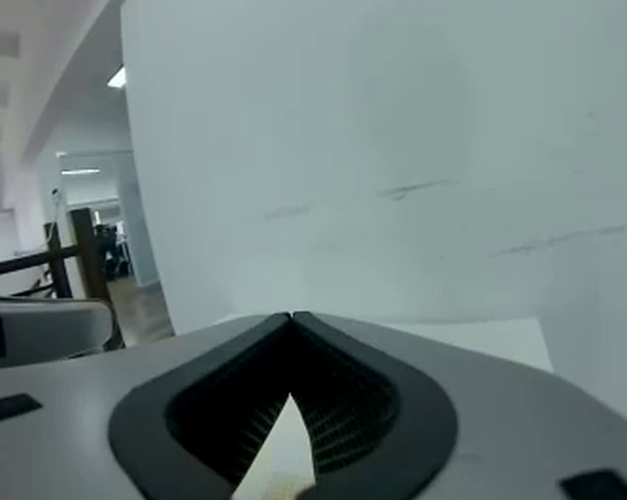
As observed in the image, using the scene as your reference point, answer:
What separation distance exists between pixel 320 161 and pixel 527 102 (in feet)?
1.376

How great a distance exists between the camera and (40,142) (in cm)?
219.1

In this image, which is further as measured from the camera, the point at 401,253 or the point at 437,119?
the point at 401,253

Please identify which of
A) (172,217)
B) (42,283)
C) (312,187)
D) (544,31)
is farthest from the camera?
(42,283)

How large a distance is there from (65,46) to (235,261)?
6.005 ft

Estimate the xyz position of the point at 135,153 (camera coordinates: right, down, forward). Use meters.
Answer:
(-0.712, -0.354, 0.959)

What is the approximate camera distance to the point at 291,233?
68.5 centimetres

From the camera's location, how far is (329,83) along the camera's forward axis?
20.70 inches

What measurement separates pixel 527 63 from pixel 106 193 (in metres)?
4.808

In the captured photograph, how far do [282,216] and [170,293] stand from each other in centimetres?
66.2

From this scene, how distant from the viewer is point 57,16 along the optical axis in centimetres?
110.7

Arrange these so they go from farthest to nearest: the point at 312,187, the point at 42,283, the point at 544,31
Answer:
the point at 42,283 > the point at 312,187 > the point at 544,31

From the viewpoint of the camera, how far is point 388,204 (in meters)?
0.553

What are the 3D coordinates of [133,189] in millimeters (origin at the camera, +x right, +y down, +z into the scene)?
(-2734, -809, 3774)

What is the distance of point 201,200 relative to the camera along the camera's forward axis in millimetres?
820

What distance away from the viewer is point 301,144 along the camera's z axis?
60.1 cm

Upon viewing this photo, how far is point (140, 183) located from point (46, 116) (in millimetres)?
1955

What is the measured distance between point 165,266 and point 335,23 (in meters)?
1.001

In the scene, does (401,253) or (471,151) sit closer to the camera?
(471,151)

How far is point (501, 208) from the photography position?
457 millimetres

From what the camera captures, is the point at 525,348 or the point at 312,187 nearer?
the point at 525,348

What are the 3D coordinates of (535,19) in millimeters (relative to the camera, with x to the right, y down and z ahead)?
(398, -366, 316)

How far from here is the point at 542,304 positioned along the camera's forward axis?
0.466m
